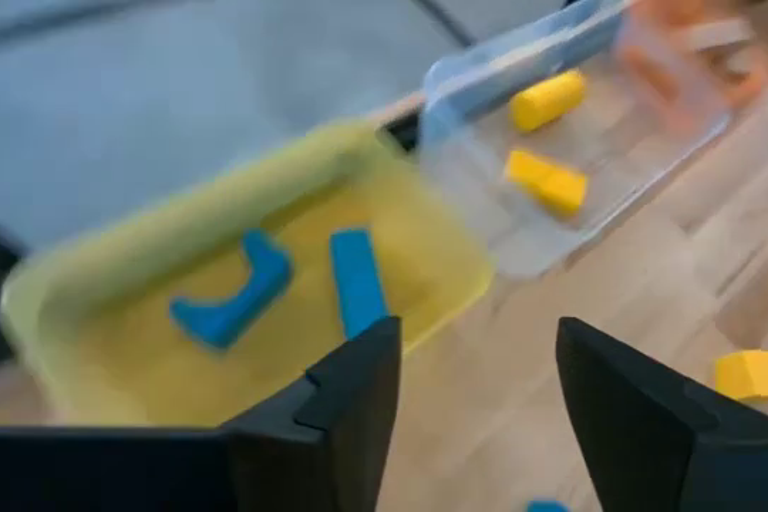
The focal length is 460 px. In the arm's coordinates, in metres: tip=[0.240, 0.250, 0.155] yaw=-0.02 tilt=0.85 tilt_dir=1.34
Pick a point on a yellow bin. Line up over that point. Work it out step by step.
Yellow bin: at (124, 371)
Where the gripper would land: (394, 430)
Offset right in the image ≈ -0.142 m
Offset up in the image ≈ 0.023 m
Image right, in the arm's axes = (cos(yaw), sin(yaw)) = (cos(-0.02), sin(-0.02)) = (1.000, -0.020)
Image up, in the arm's axes = (-sin(yaw), cos(yaw)) = (0.020, 1.000)
Move = offset right · image right + offset up · image up = -0.142 · (1.000, -0.020) + 0.023 · (0.020, 1.000) = (-0.142, 0.026) m
Target = tip + move = (0.240, 0.250) + (-0.142, 0.026) = (0.098, 0.276) m
Distance to move = √((-0.142)² + 0.026²) = 0.144 m
Lined up before moving (within 0.02 m)? 0.144 ≥ 0.02, so no
